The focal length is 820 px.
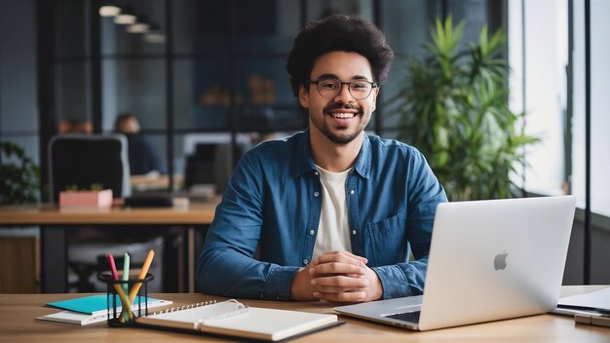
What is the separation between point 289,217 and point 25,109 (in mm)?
6747

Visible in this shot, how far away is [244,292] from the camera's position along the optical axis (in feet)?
6.61

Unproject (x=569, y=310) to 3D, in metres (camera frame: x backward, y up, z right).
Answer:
(-1.81, -0.31, 0.58)

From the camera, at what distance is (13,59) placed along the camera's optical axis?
330 inches

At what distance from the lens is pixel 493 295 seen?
1697mm

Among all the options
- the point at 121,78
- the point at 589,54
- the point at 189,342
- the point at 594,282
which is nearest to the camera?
the point at 189,342

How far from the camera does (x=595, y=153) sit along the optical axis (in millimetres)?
4633

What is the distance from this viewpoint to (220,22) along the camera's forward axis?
730cm

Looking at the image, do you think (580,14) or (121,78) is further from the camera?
(121,78)

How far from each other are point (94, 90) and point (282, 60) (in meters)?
1.72

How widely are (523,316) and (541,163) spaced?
4392mm

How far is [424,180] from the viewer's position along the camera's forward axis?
2.38m

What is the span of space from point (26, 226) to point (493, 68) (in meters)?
3.42

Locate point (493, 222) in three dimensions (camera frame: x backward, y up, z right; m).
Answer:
(-1.63, -0.10, 0.37)

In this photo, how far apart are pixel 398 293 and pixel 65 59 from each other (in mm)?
6168

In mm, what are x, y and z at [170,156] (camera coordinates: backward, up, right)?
(-7348, 135, -1207)

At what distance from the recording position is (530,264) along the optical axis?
173cm

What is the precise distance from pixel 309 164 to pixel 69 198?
84.9 inches

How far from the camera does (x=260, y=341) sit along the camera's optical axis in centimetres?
153

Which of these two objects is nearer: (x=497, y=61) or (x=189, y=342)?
(x=189, y=342)

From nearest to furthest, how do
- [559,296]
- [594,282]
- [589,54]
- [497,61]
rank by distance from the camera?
[559,296] < [589,54] < [594,282] < [497,61]

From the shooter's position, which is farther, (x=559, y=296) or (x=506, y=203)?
(x=559, y=296)

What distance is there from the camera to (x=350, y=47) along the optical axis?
2.36 m
